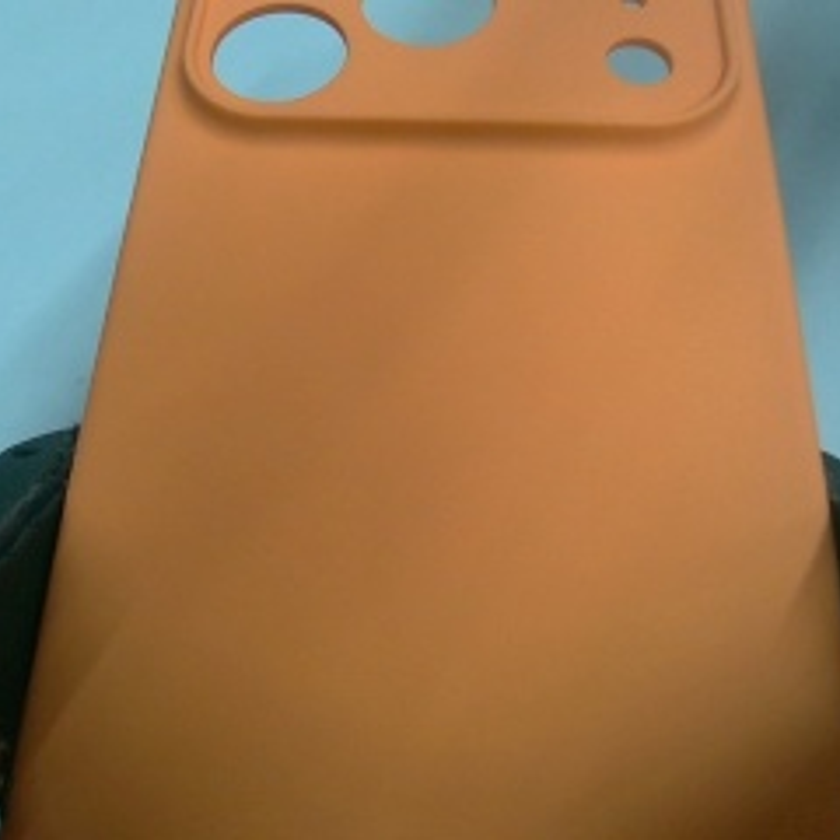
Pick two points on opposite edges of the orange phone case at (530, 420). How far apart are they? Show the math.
Actual span ≈ 6.8 cm
Endpoints: (85, 420), (813, 420)
Span in the image = 813 − 85 = 728 px
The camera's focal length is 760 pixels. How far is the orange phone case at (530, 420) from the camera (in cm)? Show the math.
Distance from the camera = focal length × actual span / span in the image = 760 × 6.8 / 728 = 7.1 cm
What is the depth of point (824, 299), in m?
0.183
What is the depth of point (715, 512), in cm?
6.7
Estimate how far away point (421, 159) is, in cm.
7.9
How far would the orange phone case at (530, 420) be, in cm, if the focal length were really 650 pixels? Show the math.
Distance from the camera = focal length × actual span / span in the image = 650 × 6.8 / 728 = 6.1 cm
